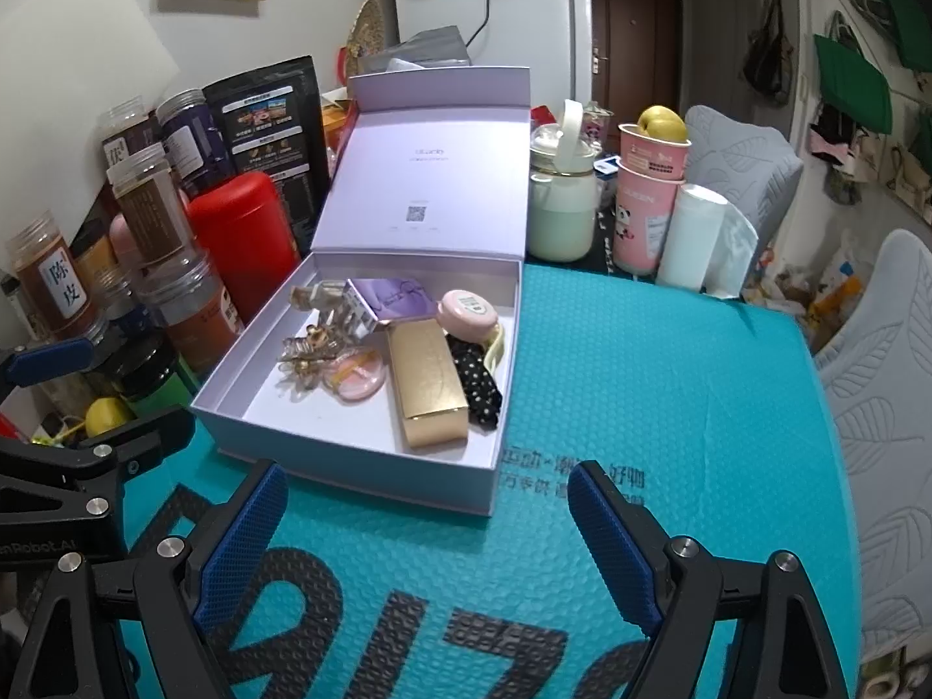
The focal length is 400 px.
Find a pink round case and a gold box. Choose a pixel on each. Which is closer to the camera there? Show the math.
Pink round case: pixel (469, 311), depth ≈ 31.6 cm
Gold box: pixel (427, 385), depth ≈ 27.7 cm
Comparison: 27.7 < 31.6
Closer: gold box
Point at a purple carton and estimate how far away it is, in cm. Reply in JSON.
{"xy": [394, 297], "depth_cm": 34.7}
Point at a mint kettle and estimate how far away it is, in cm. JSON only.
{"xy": [562, 207], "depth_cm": 40.5}
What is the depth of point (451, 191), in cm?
39.1
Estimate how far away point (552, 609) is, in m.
0.192
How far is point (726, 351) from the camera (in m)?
0.317
